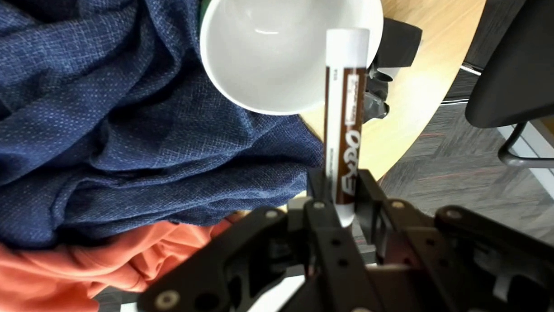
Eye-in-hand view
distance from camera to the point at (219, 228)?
48.8 centimeters.
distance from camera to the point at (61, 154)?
31.1 centimeters.
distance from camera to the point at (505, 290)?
10.3 centimeters.
